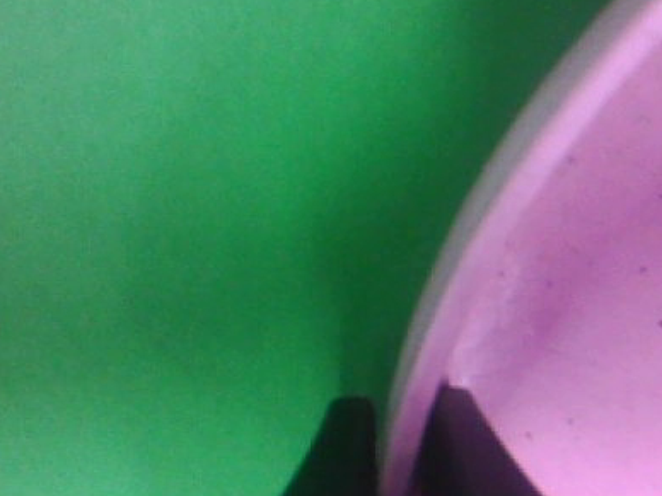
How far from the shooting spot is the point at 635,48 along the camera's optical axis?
4.16 inches

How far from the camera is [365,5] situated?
109 millimetres

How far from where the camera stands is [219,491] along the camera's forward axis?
0.441 ft

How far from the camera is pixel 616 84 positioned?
106 mm

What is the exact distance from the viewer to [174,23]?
0.109 meters

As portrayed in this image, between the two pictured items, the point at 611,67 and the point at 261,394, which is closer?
the point at 611,67

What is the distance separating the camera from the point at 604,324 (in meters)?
0.119

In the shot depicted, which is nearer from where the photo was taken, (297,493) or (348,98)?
(297,493)

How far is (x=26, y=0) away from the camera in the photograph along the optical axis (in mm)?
107

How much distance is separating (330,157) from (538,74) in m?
0.030

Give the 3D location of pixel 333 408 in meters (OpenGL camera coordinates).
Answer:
(0.000, -0.021, -0.113)

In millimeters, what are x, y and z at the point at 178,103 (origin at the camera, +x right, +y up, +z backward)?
(-20, 19, -112)

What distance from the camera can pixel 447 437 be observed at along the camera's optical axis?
102 mm

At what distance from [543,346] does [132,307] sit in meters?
0.058

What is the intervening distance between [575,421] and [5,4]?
0.095 metres

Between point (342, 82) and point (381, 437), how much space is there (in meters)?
0.050

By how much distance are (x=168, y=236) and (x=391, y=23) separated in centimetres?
4.2

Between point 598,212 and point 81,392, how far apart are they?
0.255 ft

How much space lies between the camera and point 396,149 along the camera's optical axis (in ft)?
0.380

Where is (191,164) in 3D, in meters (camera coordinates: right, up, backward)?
(-0.019, 0.011, -0.115)
